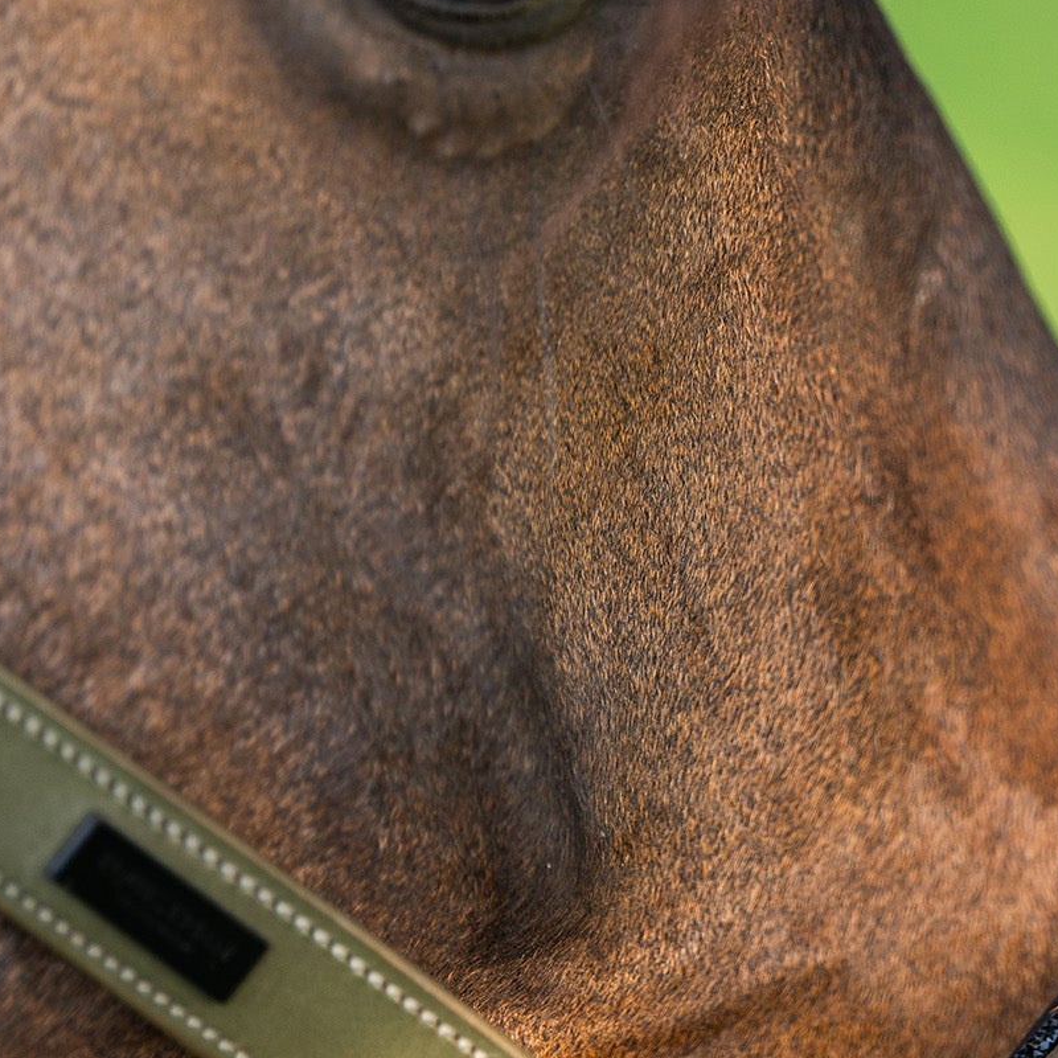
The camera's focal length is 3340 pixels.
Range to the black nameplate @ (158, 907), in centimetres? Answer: 42.1 centimetres
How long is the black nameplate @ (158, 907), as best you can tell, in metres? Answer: 0.028 metres
